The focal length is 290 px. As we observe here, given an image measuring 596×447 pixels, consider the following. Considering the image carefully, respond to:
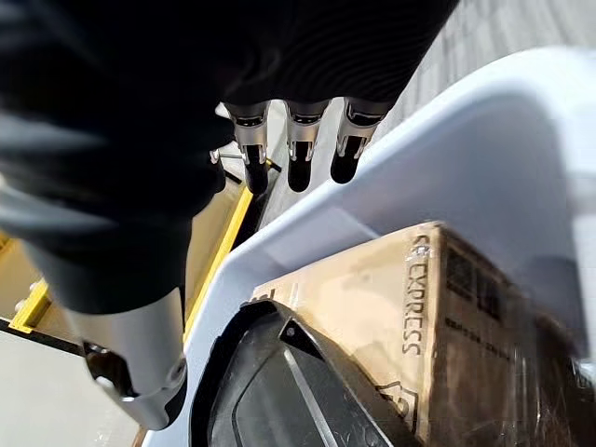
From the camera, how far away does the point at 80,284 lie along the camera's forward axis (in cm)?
5.8

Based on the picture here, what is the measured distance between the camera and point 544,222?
15.0 cm

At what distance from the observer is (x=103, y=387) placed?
0.244 ft

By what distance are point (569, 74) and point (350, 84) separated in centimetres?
9.1

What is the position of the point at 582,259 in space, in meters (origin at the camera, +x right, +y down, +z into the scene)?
(0.096, 0.007, 0.093)

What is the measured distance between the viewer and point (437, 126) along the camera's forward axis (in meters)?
0.148

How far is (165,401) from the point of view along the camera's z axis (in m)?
0.084

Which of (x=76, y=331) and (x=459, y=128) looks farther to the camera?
(x=459, y=128)

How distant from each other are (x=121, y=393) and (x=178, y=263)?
0.040 meters

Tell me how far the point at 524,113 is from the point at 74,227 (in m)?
0.161

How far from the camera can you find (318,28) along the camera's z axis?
0.061 m

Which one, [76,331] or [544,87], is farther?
[544,87]

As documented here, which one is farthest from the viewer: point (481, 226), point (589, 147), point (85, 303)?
point (481, 226)

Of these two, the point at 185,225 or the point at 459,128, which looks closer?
the point at 185,225

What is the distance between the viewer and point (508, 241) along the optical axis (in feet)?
0.557

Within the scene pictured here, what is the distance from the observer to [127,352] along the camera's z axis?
0.225 feet

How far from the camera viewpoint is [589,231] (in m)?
0.091

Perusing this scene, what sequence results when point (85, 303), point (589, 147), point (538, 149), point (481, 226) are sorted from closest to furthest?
point (85, 303)
point (589, 147)
point (538, 149)
point (481, 226)

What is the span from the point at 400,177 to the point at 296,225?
0.105 m

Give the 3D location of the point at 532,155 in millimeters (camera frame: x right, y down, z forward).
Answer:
(111, -37, 131)

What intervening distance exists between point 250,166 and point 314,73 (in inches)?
3.65

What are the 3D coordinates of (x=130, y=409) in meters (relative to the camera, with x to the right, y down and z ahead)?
(-0.042, 0.047, 0.082)

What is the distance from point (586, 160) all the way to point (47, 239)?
0.148 m
